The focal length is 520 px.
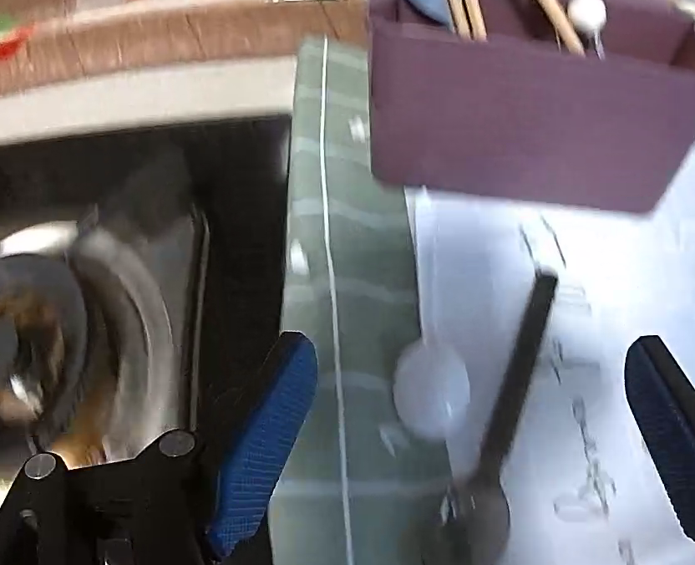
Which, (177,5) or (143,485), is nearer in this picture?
(143,485)

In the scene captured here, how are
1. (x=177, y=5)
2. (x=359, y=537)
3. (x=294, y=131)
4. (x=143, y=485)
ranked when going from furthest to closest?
(x=177, y=5) → (x=294, y=131) → (x=359, y=537) → (x=143, y=485)

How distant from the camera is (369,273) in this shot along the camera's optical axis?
25.4 cm

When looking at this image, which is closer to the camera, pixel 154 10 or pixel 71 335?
pixel 71 335

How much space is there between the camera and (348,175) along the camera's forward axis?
11.39 inches

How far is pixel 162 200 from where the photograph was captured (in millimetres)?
251

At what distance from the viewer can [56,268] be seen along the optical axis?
9.08 inches

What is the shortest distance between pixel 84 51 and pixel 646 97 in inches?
16.06

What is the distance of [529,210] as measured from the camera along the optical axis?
0.915 ft

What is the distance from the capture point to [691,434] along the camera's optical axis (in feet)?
0.228

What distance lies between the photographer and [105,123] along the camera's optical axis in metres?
0.342

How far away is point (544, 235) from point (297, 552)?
0.206 metres

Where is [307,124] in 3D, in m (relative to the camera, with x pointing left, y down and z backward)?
(0.026, -0.095, -0.306)

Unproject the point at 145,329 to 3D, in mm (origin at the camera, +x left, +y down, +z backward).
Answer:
(102, 26, -245)

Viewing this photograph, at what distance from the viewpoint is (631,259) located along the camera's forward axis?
257 mm

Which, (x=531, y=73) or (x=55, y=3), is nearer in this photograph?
(x=531, y=73)

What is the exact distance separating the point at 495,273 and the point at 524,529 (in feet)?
0.428

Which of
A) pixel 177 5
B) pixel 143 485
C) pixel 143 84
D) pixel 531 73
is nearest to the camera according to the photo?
pixel 143 485

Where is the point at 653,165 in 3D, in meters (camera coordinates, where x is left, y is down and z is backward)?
(-0.166, -0.061, -0.240)

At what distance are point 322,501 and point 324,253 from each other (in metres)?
0.117

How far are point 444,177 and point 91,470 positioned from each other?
0.237m

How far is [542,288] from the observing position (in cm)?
25.2

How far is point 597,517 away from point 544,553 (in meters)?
0.029
